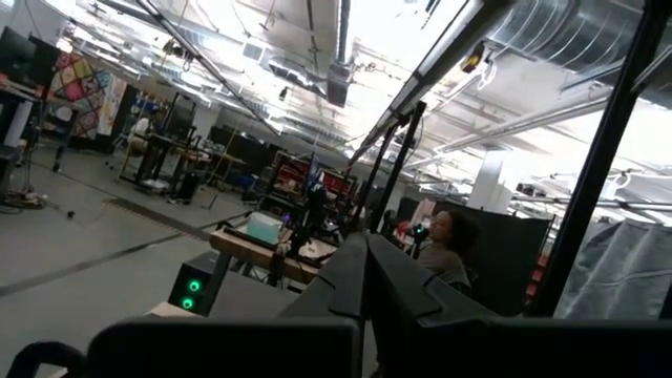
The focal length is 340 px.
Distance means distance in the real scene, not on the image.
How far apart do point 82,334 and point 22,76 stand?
9.804ft

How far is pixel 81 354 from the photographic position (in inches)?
20.27

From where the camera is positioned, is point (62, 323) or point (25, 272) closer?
point (62, 323)

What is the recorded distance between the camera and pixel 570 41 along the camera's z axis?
210.0 centimetres

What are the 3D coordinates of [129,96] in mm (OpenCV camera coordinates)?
(-3415, -1567, 5523)

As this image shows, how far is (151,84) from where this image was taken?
554.1 cm

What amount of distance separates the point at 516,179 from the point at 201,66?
5.11 meters

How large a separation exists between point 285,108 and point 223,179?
1.58m

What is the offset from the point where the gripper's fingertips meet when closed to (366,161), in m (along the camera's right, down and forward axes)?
(0.440, -0.496, 5.209)

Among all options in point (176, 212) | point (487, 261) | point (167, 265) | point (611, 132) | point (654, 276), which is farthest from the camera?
point (176, 212)

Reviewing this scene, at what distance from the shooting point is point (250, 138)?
563.9 cm

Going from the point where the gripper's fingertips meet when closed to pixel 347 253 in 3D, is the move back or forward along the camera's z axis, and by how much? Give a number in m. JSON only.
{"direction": "back", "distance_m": 0.023}

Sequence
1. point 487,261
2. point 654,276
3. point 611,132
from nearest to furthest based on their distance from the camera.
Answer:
point 611,132
point 654,276
point 487,261

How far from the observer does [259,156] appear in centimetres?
567.4

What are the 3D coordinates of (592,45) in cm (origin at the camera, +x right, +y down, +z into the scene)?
(156.7, -89.9, 206.8)

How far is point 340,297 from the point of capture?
2.54 inches

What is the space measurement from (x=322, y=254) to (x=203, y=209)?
4145 millimetres

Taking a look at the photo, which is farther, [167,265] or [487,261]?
[487,261]

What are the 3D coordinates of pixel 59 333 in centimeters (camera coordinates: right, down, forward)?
(-151.1, 76.8, 182.3)

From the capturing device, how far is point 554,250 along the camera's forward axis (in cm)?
66.5

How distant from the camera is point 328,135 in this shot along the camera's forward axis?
553.5cm

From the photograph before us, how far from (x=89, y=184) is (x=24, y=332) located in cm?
360.5

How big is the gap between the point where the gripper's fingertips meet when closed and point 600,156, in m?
0.74

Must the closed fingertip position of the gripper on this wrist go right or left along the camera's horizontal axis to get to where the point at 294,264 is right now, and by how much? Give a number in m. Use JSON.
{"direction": "left", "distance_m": 0.228}

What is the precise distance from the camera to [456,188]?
17.500 feet

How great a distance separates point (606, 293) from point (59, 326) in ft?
10.65
